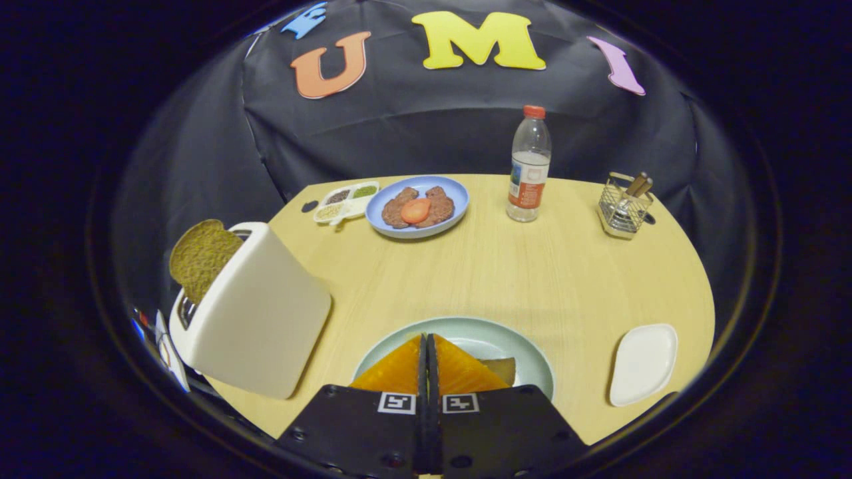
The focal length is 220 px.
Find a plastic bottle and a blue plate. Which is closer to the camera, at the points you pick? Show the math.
Plastic bottle: at (530, 145), depth ≈ 26.5 cm
Blue plate: at (421, 183), depth ≈ 49.0 cm
Comparison: 26.5 < 49.0
Closer: plastic bottle
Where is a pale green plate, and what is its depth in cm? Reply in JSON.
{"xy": [489, 341], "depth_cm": 20.4}
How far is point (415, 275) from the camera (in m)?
0.309
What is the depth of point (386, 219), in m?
0.404
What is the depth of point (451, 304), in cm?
26.4
